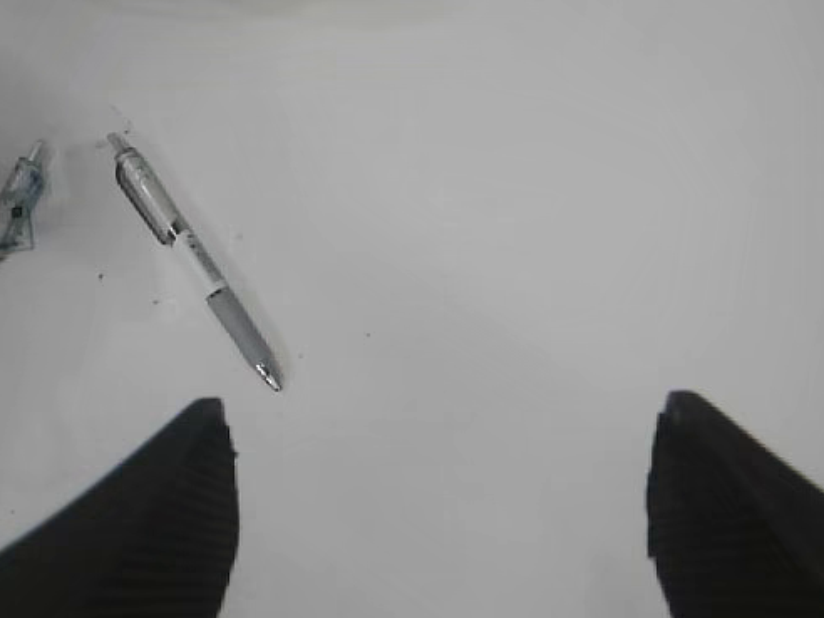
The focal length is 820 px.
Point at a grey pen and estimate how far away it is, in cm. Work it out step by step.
Position in the image: (136, 178)
Opposite edges: (109, 138), (278, 391)
Size in the image = √((278 − 109)² + (391 − 138)²) = 304 px
Physical size ≈ 15.1 cm
Distance = focal length × physical size ÷ size in the image = 820 × 15.1 ÷ 304 = 40.7 cm
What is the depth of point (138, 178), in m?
0.399
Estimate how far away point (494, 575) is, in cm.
38.9
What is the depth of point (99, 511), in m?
0.086
